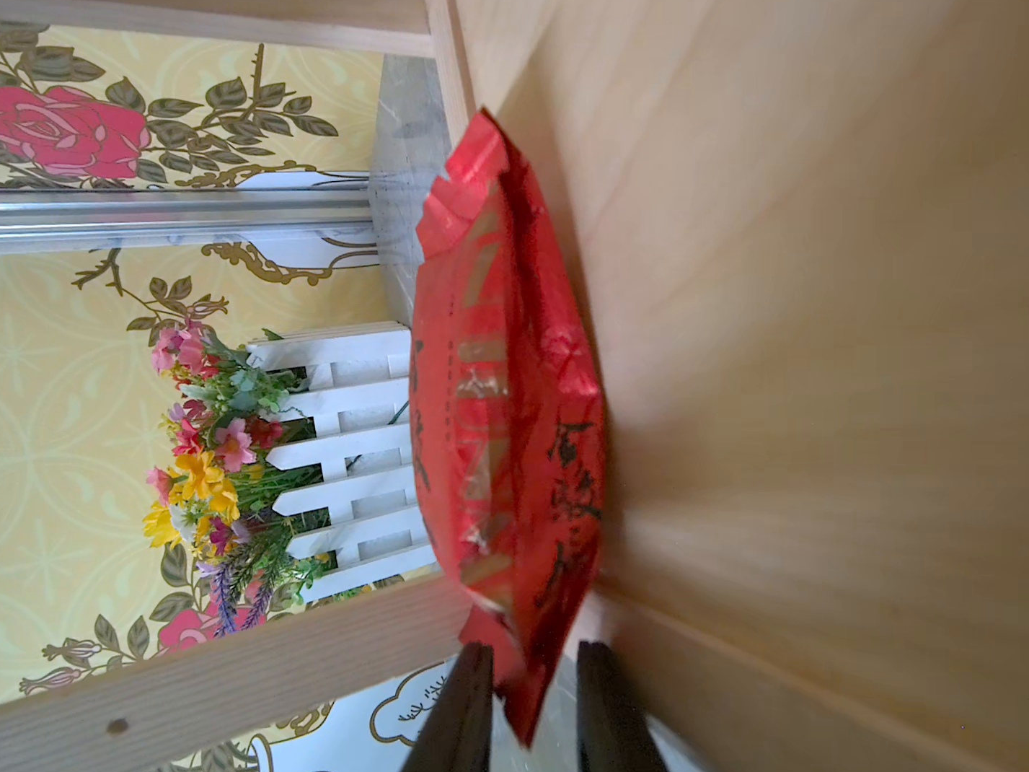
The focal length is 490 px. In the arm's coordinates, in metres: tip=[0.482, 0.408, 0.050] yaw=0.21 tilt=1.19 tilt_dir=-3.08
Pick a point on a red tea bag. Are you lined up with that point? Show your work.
Red tea bag: at (503, 375)
Where the gripper would land if lowered vertically: (572, 653)
Offset right in the picture ≈ -0.008 m
Offset up in the picture ≈ 0.054 m
Picture right, in the arm's axes = (cos(yaw), sin(yaw)) = (cos(0.21), sin(0.21)) = (0.978, 0.208)
Picture up, in the arm's axes = (-sin(yaw), cos(yaw)) = (-0.208, 0.978)
Move = offset right * picture right + offset up * picture up = -0.008 * (0.978, 0.208) + 0.054 * (-0.208, 0.978) = (-0.019, 0.051) m
New position = tip + move = (0.482, 0.408) + (-0.019, 0.051) = (0.463, 0.459) m
Length of the move = sqrt((-0.019)^2 + 0.051^2) = 0.054 m
Lined up (within 0.02 m)? 0.054 >= 0.02, so no
